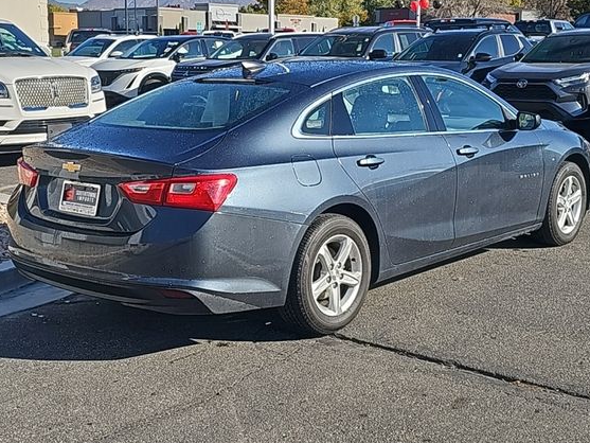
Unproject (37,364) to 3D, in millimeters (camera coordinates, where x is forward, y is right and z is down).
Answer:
(4901, -1428, 790)

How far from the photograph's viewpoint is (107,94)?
17.4 metres

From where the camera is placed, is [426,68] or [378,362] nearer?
[378,362]

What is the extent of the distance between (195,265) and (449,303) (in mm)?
2012

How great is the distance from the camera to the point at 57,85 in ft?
37.9

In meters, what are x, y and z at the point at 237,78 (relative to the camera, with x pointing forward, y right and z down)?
(5.91, -0.38, -0.95)

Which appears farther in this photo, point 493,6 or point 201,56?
point 493,6

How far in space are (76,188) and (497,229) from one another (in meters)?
3.16

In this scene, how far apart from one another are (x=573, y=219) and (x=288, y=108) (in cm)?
335

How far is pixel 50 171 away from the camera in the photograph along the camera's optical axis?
5.13 metres

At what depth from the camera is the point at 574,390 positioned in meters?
4.44

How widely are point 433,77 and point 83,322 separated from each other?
9.68 ft

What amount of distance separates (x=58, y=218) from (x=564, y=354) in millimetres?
2932

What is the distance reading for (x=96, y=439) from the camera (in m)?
3.98

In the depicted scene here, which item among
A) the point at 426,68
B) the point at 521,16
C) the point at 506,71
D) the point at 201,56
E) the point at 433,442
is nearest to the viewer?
the point at 433,442

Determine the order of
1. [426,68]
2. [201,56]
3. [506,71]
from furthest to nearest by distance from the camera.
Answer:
[201,56] → [506,71] → [426,68]

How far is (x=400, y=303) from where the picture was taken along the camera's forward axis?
19.3ft

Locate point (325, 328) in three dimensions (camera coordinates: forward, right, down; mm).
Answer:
(5214, 180, 625)

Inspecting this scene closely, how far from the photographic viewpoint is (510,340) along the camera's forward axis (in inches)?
203

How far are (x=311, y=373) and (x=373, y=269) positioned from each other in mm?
1146

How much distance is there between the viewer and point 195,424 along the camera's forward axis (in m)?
4.11

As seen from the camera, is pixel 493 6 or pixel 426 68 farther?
pixel 493 6

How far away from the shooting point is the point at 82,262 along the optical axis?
191 inches
